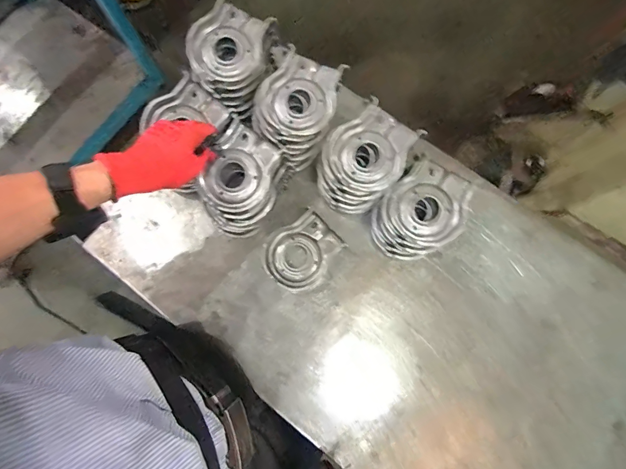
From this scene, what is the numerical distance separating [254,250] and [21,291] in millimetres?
1153

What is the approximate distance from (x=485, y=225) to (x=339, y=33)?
1.686 m

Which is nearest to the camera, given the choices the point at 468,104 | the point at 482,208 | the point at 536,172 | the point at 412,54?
the point at 482,208

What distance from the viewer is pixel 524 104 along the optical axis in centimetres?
141.0

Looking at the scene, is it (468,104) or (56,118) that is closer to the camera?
(56,118)

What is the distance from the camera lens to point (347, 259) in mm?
570

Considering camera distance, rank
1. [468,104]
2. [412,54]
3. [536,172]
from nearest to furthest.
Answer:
1. [536,172]
2. [468,104]
3. [412,54]

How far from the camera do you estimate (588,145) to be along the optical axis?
1058 mm

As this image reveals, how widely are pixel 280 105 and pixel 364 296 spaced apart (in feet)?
1.056

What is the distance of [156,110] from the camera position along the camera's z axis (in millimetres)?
506

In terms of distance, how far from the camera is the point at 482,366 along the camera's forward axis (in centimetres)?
53.8

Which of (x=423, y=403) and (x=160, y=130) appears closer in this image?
(x=160, y=130)

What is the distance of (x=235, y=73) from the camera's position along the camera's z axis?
1.748 feet

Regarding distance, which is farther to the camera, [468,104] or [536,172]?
[468,104]

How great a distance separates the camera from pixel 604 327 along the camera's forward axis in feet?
1.775

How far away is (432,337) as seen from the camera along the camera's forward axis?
22.17 inches

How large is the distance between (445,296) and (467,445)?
8.41 inches

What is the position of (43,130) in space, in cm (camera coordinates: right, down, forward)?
(-98.8, -37.9, 127.2)

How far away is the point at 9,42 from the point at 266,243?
58.39 inches

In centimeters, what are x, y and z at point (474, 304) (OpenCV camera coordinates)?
(25.6, 11.2, 57.0)

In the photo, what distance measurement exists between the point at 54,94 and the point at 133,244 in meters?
1.064

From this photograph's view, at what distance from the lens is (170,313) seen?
0.553 meters

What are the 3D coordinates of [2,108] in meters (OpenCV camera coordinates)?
(-1.127, -0.459, 1.259)
